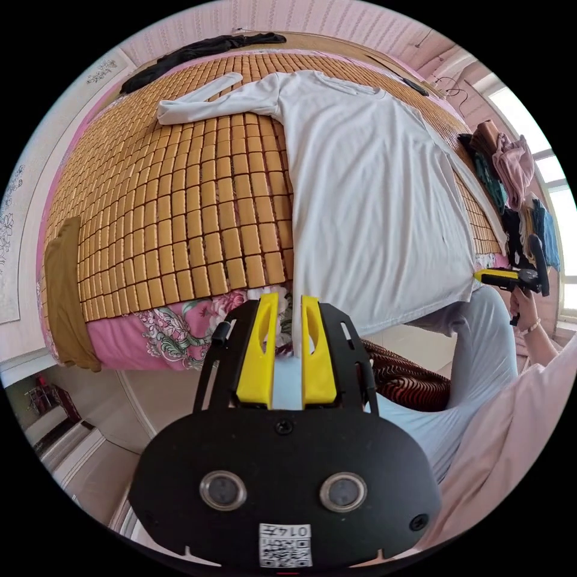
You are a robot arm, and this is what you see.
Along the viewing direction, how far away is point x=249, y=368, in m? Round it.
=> 0.07 m
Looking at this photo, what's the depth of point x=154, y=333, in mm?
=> 188 mm
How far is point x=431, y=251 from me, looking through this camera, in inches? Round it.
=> 9 in
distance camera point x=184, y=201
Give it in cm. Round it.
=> 18 cm
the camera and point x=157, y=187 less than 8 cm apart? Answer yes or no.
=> no
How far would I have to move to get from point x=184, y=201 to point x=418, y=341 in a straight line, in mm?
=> 1388 mm
